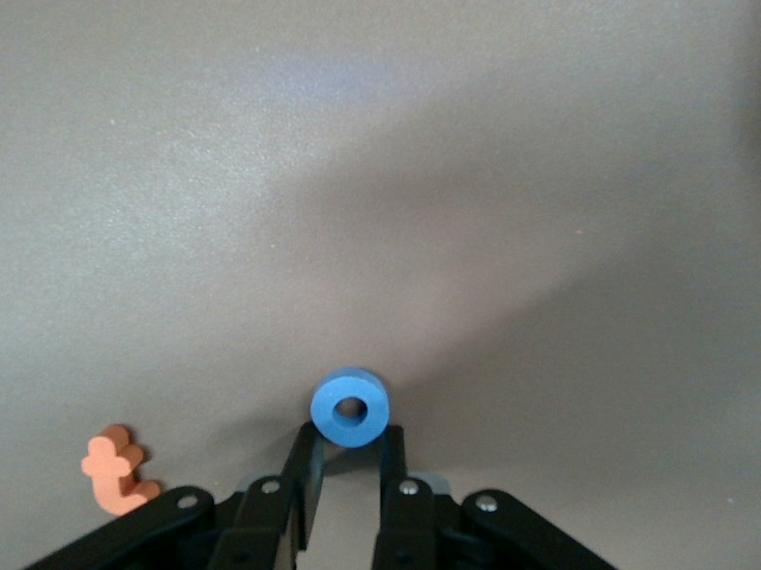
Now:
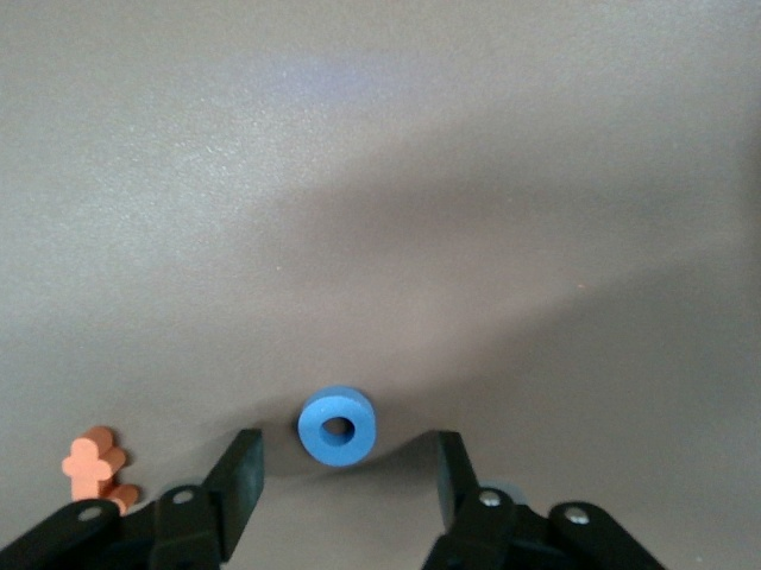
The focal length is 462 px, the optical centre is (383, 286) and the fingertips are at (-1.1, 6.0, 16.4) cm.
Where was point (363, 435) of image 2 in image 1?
[376, 414]
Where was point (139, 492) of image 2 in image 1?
[160, 486]
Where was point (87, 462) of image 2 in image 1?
[105, 460]
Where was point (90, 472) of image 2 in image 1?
[110, 469]
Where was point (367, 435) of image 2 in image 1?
[380, 414]
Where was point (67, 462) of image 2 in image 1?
[86, 462]
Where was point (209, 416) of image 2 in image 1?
[221, 403]
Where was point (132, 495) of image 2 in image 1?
[154, 490]
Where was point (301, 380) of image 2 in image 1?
[311, 363]
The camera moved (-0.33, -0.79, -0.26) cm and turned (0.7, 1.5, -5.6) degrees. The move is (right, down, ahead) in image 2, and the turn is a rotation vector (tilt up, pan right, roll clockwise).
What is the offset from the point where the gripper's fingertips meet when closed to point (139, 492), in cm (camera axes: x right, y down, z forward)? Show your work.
Same point in image 1: (160, 486)
Lens distortion: small
With the camera's turn undone = (160, 486) rotated by (-0.7, -1.5, 5.6) degrees = (125, 472)
Parallax in y = 472 - 492 = -20 px
Pixels from centre = 472 - 286 = 186 px
Depth = (focal length * move down - pixels from centre * move ahead) / parallax = (462 * (-0.79) - 186 * (-0.26)) / (-20) = (-364.98 - (-48.36)) / (-20) = -316.62 / (-20) = 15.8 cm
Right of the camera: about -8.5 cm
Down from the camera: about 7.1 cm
Offset = (right, down, depth) - fingertips = (-8.5, 7.1, 15.8) - (-1.1, 6.0, 16.4) = (-7.4, 1.1, -0.6) cm
Between the fingers? no
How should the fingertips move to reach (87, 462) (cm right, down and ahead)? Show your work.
Same point in image 1: (105, 460)
Lens distortion: small
With the camera's turn undone = (105, 460) rotated by (-0.7, -1.5, 5.6) degrees = (71, 440)
Parallax in y = 440 - 462 = -22 px
Pixels from centre = 440 - 286 = 154 px
Depth = (focal length * move down - pixels from centre * move ahead) / parallax = (462 * (-0.79) - 154 * (-0.26)) / (-22) = (-364.98 - (-40.04)) / (-22) = -324.94 / (-22) = 14.8 cm
Right of the camera = (x - centre x) * depth / focal length = (87 - 383) * 14.8 / 462 = -9.5 cm
Down from the camera = (y - centre y) * depth / focal length = (462 - 286) * 14.8 / 462 = 5.6 cm
Offset = (right, down, depth) - fingertips = (-9.5, 5.6, 14.8) - (-1.1, 6.0, 16.4) = (-8.4, -0.4, -1.6) cm
Between the fingers? no
